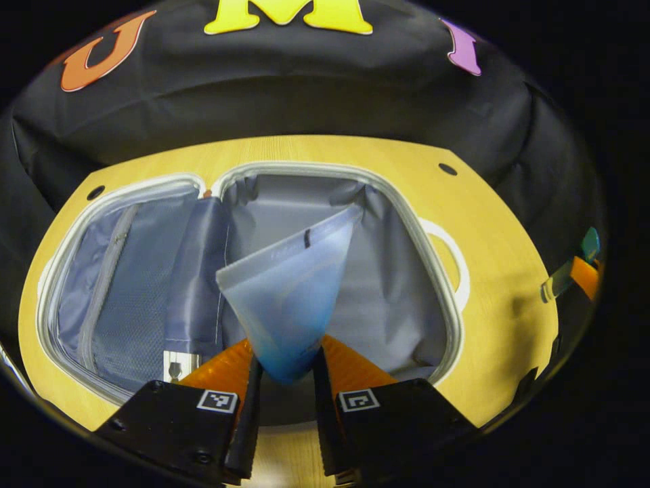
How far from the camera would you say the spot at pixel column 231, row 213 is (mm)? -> Approximately 224 mm
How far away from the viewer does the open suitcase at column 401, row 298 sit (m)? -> Approximately 0.196 m
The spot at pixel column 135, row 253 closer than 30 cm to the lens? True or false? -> True
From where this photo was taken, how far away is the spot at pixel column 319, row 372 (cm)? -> Approximately 9.4 cm
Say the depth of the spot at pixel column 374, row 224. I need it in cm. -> Approximately 26.4 cm
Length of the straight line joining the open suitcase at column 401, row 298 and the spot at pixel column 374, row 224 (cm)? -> Approximately 11.2 cm
